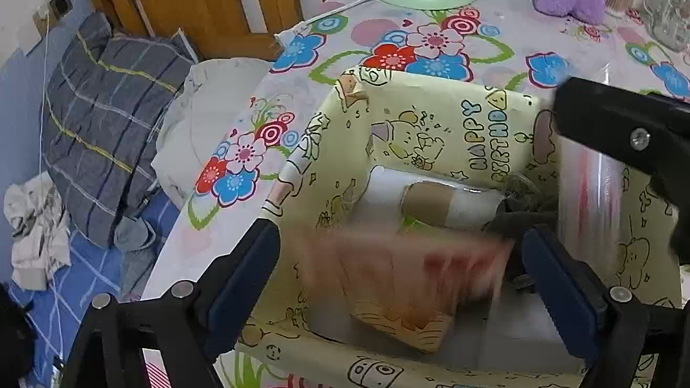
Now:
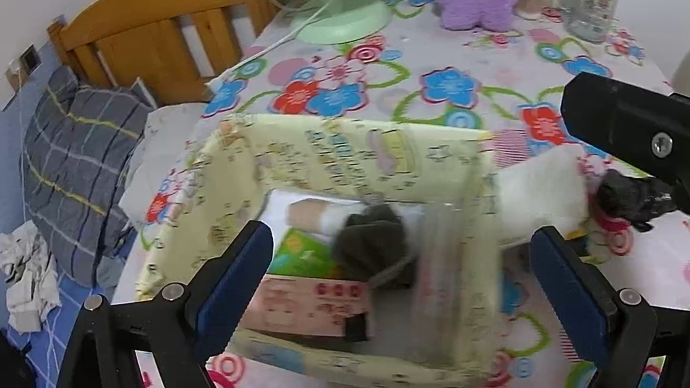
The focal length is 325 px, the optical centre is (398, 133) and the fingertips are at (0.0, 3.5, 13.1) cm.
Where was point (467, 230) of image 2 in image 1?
[638, 231]
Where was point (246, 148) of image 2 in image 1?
[366, 113]
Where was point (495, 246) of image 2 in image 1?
[668, 249]
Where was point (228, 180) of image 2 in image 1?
[341, 152]
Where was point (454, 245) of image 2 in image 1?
[612, 247]
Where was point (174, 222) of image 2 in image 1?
[279, 208]
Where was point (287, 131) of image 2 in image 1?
[435, 97]
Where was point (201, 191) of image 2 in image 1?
[314, 165]
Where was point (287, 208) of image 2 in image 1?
[403, 191]
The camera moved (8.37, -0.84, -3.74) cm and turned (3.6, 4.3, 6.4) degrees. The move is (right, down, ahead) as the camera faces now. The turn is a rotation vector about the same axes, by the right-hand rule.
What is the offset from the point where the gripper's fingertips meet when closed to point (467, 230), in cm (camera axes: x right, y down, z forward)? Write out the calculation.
Same point in image 1: (638, 231)
Lens distortion: too large to triangulate
Depth by eye ≈ 18.5 cm
Right of the camera ≈ 4.1 cm
Down from the camera ≈ 5.8 cm
From the fingertips = (right, down, depth) - fingertips = (4.1, 5.8, 18.5) - (0.0, 3.5, 13.1) = (4.1, 2.3, 5.4) cm
Would closing now pinch that exact spot? no
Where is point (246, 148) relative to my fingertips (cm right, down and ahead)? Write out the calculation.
Same point in image 1: (366, 113)
Lens distortion: too large to triangulate
Depth by eye ≈ 23.6 cm
Right of the camera ≈ -12.0 cm
Down from the camera ≈ 1.2 cm
From the fingertips = (right, down, depth) - fingertips = (-12.0, 1.2, 23.6) - (0.0, 3.5, 13.1) = (-12.0, -2.3, 10.5) cm
Would closing now pinch that exact spot? no
